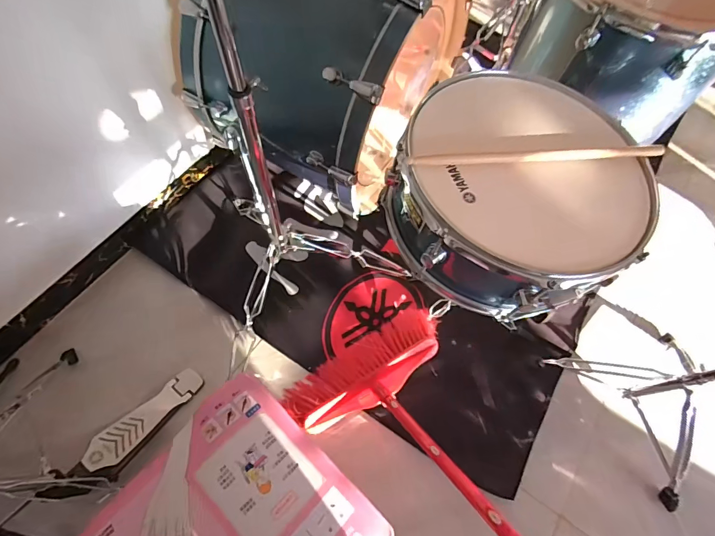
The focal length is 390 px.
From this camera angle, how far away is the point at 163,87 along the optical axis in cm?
88.9

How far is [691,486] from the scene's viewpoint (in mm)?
879

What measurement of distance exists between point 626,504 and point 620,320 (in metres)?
0.453

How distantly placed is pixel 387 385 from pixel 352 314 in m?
0.303

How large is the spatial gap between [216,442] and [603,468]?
34.69 inches

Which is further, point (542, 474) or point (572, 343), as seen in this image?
point (572, 343)

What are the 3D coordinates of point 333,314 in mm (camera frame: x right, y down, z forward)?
(-63, 124, 1035)

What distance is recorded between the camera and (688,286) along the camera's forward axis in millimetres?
1288

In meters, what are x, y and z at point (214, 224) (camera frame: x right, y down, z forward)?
(-0.400, -0.122, 1.084)

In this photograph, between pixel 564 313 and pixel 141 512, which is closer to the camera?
pixel 141 512

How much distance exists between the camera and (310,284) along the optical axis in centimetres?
106.5

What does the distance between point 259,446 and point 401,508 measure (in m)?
0.489

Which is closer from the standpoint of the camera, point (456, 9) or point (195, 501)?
point (195, 501)

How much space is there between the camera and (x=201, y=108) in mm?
918

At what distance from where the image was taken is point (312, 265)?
1082 millimetres

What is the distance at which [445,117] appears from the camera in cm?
56.7

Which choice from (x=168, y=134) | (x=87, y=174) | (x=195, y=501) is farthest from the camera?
(x=168, y=134)

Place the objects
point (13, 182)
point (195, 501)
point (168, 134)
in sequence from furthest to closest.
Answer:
1. point (168, 134)
2. point (13, 182)
3. point (195, 501)

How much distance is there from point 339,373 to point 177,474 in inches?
13.61

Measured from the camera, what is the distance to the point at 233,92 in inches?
18.49

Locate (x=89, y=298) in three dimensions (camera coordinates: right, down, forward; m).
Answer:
(-0.698, 0.078, 1.009)

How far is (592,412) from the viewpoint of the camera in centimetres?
96.3

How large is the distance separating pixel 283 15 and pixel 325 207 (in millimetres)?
509
